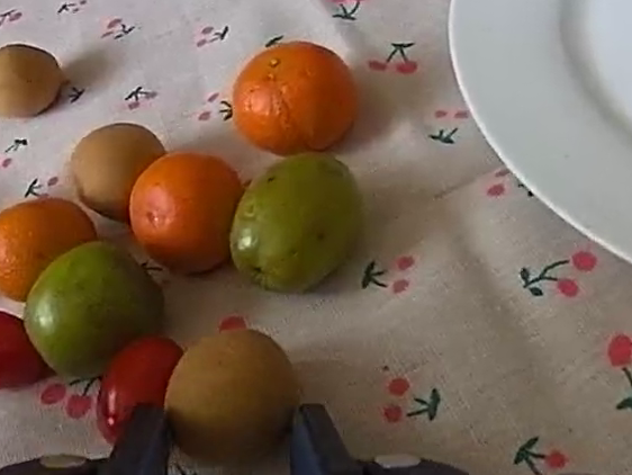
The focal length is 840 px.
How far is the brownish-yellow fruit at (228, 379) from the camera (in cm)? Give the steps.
Actual size ~ 2.3 cm
Endpoints: (220, 332), (243, 460)
Size in pixels = sqrt((243 - 220)**2 + (460 - 332)**2) = 130 px
Depth = focal length * actual size / size in pixels = 840 * 2.3 / 130 = 14.9 cm
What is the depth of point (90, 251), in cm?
19.0
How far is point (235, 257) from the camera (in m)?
0.189
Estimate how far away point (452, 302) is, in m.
0.177
